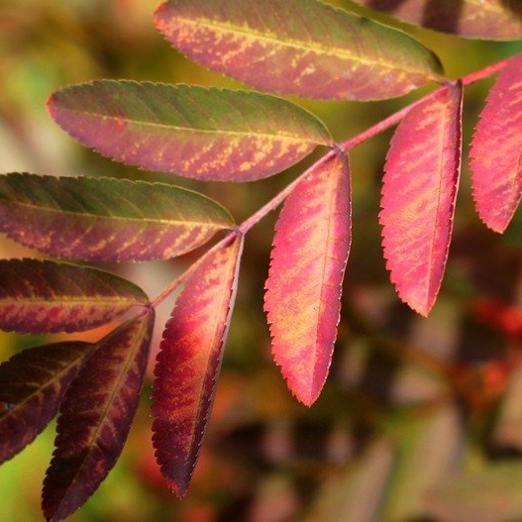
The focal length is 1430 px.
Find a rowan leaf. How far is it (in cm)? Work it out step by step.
Pixel: (293, 44)
Edges: (155, 13), (439, 75)
Size in pixels = √((439 − 155)² + (75 − 13)²) = 291 px
Actual size ≈ 4.6 cm
Distance = focal length × actual size / size in pixels = 1430 × 4.6 / 291 = 22.6 cm
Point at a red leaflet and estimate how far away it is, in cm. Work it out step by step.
Pixel: (192, 362)
Edges: (166, 479), (233, 234)
Size in pixels = √((233 − 166)² + (479 − 234)²) = 254 px
Actual size ≈ 3.8 cm
Distance = focal length × actual size / size in pixels = 1430 × 3.8 / 254 = 21.4 cm
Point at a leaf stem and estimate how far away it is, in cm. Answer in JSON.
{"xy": [403, 110], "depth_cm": 23.0}
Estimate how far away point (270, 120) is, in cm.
23.0
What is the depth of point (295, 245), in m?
0.22
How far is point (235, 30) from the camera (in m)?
0.23
